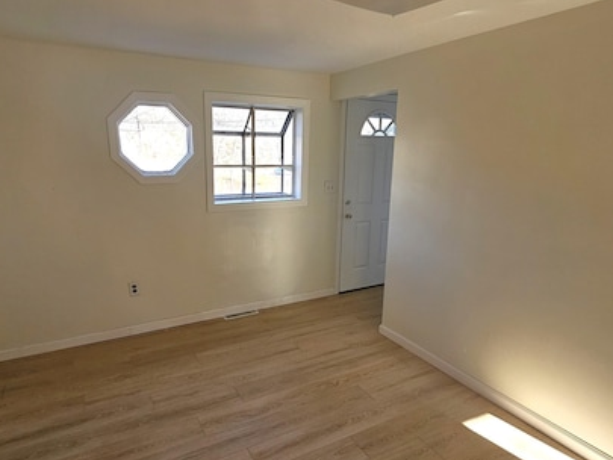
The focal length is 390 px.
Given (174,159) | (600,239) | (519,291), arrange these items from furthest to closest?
(174,159), (519,291), (600,239)

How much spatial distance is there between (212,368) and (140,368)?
536 mm

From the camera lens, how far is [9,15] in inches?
84.1

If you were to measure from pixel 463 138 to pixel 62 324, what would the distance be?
3323 millimetres

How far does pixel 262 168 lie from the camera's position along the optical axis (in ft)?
12.7

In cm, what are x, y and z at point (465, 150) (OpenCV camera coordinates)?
(105, -53, 262)

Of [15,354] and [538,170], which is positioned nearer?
[538,170]

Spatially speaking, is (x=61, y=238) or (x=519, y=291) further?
(x=61, y=238)

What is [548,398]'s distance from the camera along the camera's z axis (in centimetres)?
227

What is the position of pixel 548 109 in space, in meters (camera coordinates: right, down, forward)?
(1.31, -0.65, 2.15)

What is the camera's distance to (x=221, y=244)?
11.9ft

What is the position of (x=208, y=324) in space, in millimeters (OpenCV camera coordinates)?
(-924, 885, 3589)

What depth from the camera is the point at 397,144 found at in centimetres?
314

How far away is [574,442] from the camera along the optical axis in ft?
7.06

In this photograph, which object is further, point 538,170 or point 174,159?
point 174,159

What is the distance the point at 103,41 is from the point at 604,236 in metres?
3.25

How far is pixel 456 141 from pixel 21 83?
3.01 m

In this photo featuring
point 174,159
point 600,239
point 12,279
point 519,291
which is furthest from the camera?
point 174,159

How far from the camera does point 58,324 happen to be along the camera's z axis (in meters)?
3.03

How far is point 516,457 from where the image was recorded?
82.5 inches

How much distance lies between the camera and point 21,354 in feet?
9.58

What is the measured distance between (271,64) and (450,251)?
216 cm

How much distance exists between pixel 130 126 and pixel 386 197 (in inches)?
110
